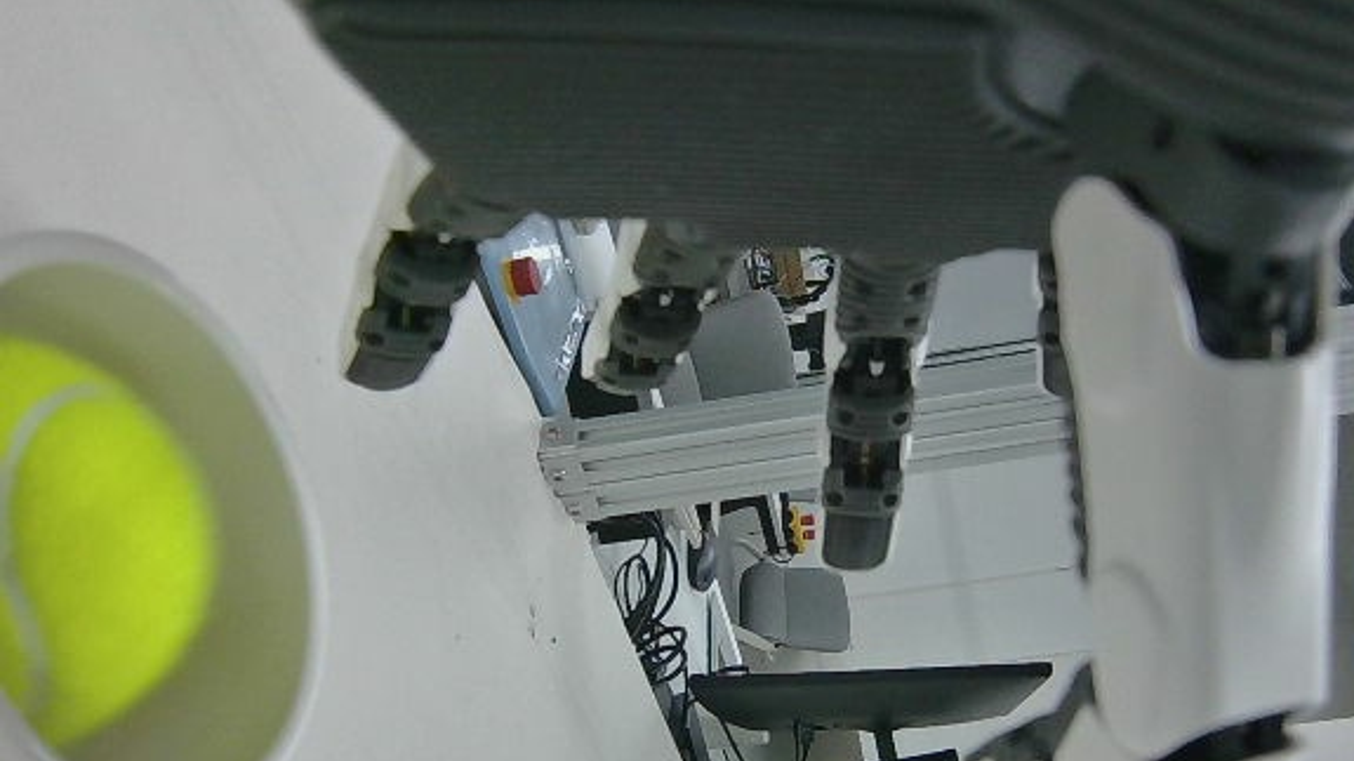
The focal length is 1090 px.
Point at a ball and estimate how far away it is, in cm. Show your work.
Location: (83, 566)
Edge pixels: (108, 378), (108, 724)
Apparent size = 724 - 378 = 346 px
Actual size ≈ 5.9 cm
Distance from the camera = focal length × actual size / apparent size = 1090 × 5.9 / 346 = 18.6 cm
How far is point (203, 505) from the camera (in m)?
0.207
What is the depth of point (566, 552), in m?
0.718
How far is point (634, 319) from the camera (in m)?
0.214
